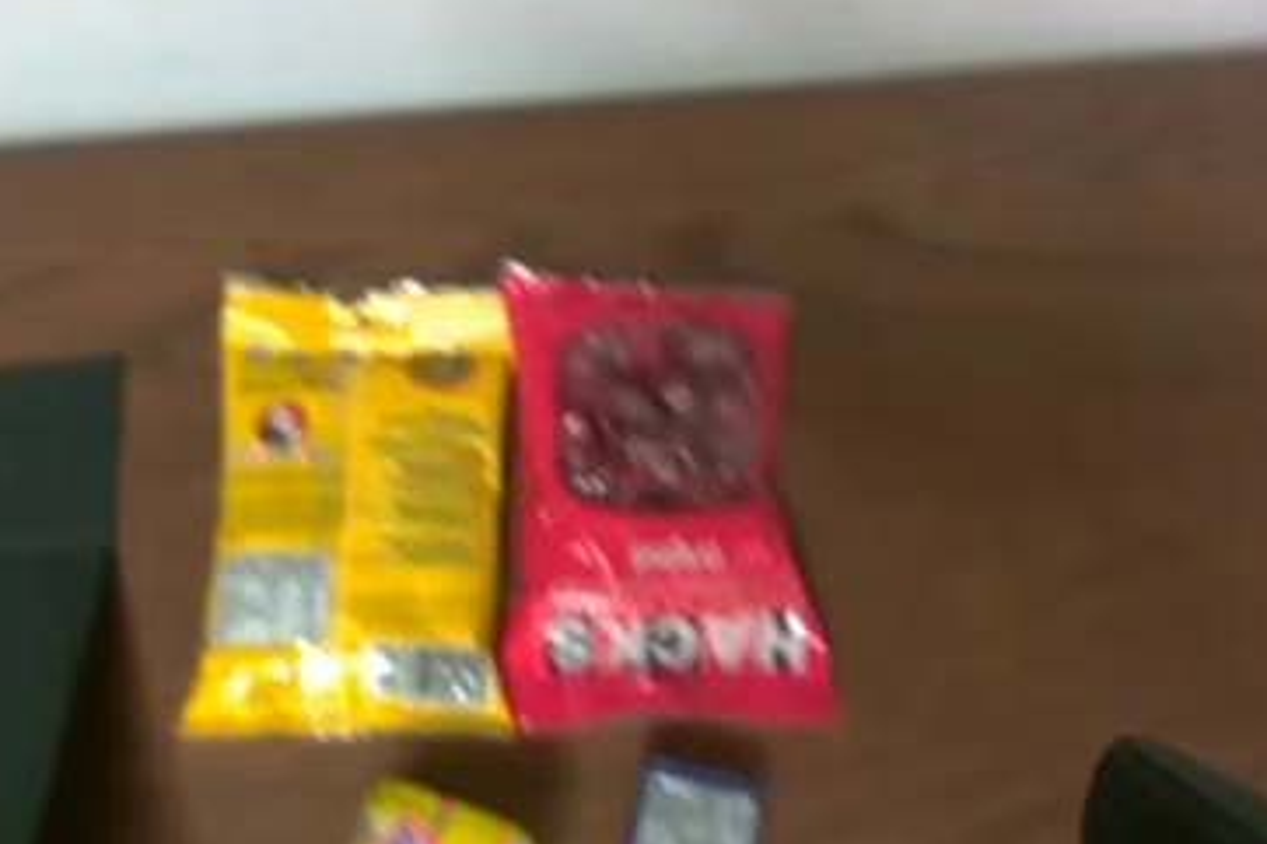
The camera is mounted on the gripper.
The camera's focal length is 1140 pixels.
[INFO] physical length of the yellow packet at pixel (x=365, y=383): 162 mm
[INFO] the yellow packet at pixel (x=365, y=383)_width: 98 mm
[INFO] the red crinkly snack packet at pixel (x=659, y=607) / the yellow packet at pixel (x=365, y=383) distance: 133 mm
